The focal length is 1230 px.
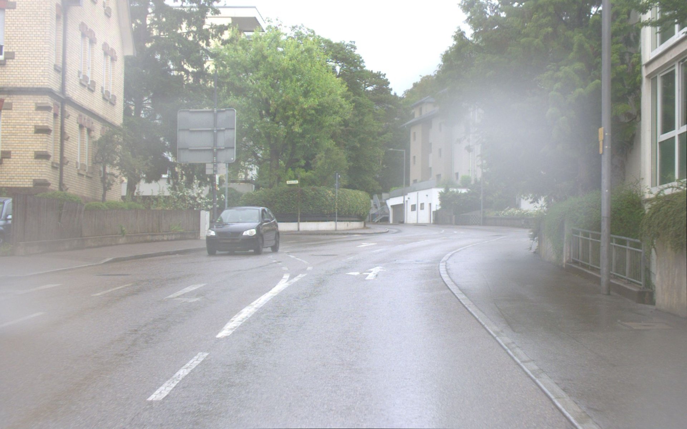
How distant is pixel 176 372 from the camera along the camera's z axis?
1113cm

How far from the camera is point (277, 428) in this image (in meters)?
8.43

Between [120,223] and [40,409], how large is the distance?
96.4 ft

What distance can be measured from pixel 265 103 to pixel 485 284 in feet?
153

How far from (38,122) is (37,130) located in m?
0.25

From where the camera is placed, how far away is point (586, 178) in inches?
1197

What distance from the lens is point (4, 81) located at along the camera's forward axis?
37.4 metres

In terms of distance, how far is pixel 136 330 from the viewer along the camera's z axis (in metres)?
14.8

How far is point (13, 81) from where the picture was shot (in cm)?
3741

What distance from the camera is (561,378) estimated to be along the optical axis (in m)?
10.5

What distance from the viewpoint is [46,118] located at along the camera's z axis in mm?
37358

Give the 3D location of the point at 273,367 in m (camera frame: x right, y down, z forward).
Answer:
(-0.63, 1.46, 11.40)

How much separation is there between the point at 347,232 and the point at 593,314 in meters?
48.5

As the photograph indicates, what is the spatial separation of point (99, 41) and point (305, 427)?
35.5m

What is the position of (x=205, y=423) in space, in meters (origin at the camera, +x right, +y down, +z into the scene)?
(-0.94, 1.47, 8.49)

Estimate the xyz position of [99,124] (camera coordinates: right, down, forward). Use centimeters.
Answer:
(-836, -295, 4240)

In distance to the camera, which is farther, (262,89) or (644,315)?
(262,89)

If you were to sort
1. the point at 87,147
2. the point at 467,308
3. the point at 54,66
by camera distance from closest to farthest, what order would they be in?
the point at 467,308 < the point at 54,66 < the point at 87,147

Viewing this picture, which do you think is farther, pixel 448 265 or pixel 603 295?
pixel 448 265

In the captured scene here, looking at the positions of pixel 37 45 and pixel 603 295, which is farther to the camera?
pixel 37 45

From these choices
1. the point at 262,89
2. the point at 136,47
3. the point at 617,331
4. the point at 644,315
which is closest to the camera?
the point at 617,331

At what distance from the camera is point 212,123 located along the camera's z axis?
48619 mm

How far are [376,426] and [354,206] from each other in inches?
2456
